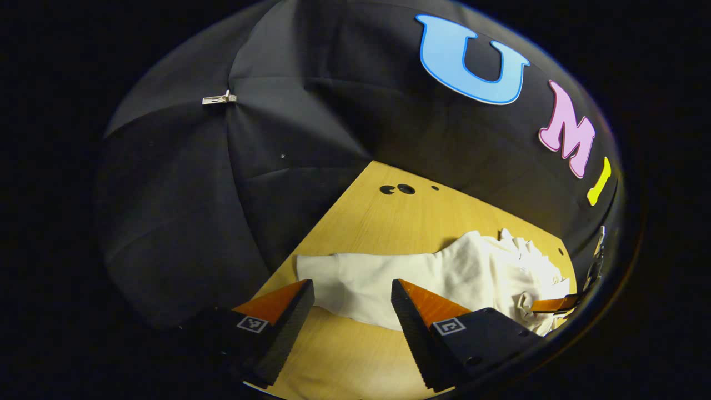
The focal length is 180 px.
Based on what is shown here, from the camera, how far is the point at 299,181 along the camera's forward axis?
586mm

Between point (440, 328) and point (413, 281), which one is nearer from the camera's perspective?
point (440, 328)

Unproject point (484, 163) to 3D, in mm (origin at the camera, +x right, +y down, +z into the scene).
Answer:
(410, -145, 448)

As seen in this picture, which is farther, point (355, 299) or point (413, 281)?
point (413, 281)

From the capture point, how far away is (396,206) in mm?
428

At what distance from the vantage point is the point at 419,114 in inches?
16.70

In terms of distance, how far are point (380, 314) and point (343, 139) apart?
567 millimetres

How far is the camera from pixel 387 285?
230 millimetres

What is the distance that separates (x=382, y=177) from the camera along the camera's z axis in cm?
55.8

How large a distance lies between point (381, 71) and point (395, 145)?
280 millimetres

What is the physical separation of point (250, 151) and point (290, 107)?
0.19m

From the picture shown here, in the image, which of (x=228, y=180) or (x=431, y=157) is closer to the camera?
(x=228, y=180)

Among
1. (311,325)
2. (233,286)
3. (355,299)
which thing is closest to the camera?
(311,325)

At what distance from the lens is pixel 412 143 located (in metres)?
0.52

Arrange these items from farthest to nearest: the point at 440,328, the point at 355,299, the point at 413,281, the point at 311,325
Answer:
the point at 413,281, the point at 355,299, the point at 311,325, the point at 440,328

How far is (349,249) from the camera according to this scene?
11.35 inches

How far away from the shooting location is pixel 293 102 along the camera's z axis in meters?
0.43

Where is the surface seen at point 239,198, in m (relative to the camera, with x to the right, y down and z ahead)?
(-0.345, -0.019, 0.447)

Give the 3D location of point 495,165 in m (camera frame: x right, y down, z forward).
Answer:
(0.450, -0.139, 0.432)

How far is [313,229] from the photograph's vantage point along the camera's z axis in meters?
0.31

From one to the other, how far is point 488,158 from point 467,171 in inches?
3.79

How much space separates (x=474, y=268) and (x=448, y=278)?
0.166ft

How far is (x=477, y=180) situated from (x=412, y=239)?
0.39 metres
